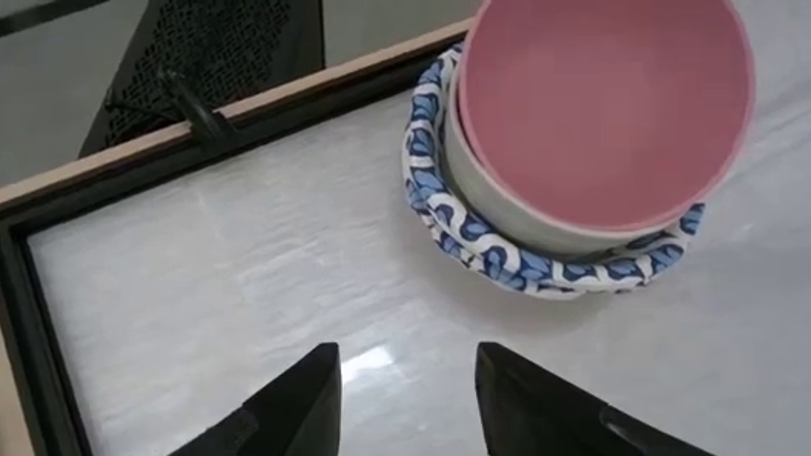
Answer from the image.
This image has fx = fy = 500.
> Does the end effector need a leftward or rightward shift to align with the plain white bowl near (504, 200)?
right
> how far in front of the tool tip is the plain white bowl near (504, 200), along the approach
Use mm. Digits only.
154
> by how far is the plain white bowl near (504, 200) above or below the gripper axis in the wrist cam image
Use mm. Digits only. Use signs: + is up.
7
